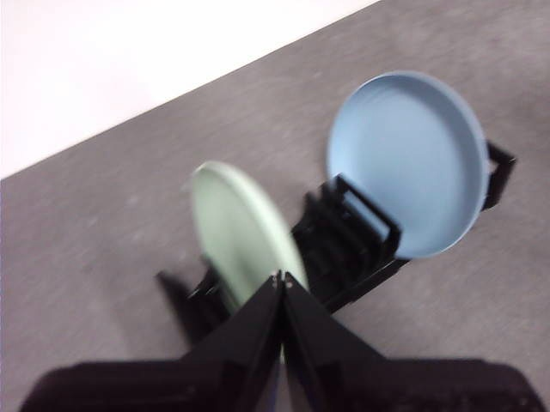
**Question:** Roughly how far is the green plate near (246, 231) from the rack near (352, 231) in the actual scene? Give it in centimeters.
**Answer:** ~11.6cm

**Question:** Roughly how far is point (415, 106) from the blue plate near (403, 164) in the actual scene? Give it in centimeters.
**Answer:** ~6.6cm

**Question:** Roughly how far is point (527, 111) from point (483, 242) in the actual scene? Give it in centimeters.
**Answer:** ~25.1cm

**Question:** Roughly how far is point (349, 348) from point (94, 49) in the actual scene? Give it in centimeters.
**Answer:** ~67.5cm

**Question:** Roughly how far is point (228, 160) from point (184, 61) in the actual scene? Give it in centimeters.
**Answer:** ~22.5cm

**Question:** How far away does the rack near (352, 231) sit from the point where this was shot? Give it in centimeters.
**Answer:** Maybe 42.3cm.

